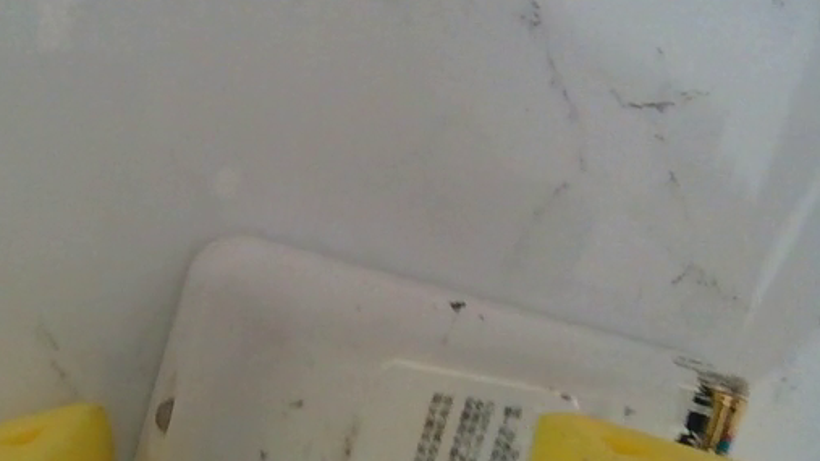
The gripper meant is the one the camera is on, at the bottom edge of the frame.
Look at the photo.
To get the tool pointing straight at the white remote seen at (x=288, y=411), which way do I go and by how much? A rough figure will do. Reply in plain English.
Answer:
Needs 5 millimeters left and 10 millimeters up to point at the white remote seen at (x=288, y=411).
